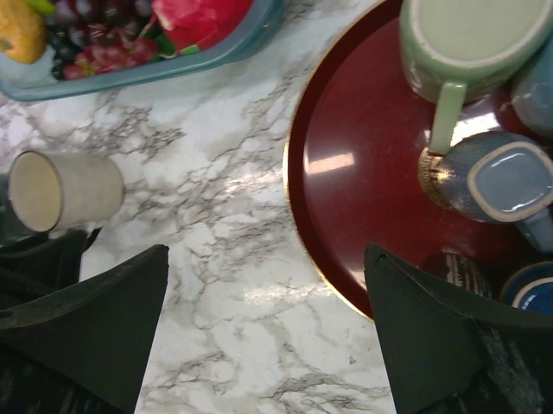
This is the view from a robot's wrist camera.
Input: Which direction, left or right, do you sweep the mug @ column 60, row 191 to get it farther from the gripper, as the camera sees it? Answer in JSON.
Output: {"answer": "left"}
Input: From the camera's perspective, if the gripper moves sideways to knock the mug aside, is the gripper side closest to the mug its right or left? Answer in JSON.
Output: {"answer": "left"}
